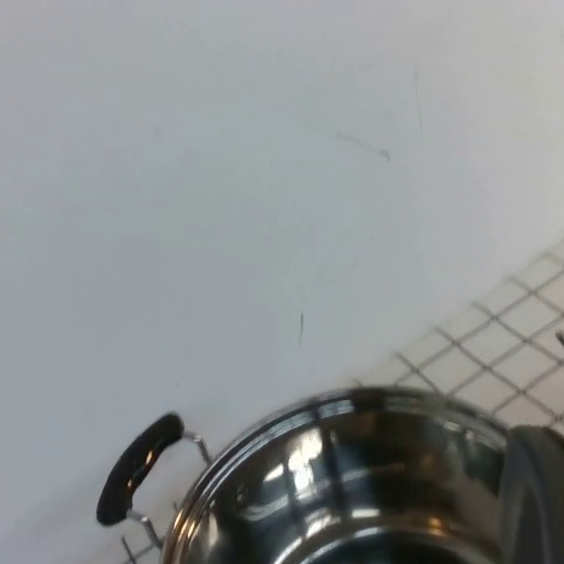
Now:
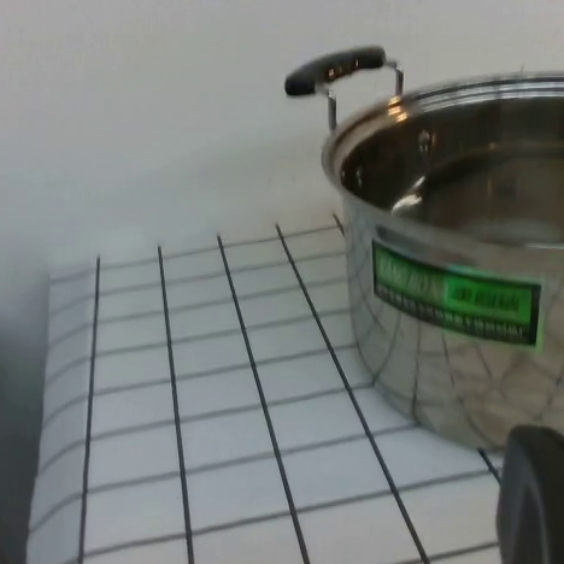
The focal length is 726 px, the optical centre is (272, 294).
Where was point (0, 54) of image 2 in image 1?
out of view
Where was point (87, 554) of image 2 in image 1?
out of view
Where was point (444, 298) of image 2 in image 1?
out of view
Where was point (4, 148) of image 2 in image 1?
out of view
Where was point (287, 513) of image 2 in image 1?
out of view
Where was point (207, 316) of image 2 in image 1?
out of view
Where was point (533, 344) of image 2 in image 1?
out of view
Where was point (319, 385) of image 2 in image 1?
out of view
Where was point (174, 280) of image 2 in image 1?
out of view
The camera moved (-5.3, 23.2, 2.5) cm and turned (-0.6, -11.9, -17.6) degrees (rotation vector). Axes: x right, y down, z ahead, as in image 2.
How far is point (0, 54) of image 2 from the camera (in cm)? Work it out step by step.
Match in image 1: out of view, so can't triangulate
Estimated depth ≈ 52.9 cm
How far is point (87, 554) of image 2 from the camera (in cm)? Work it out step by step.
Match in image 1: out of view, so can't triangulate
Estimated depth ≈ 35.7 cm
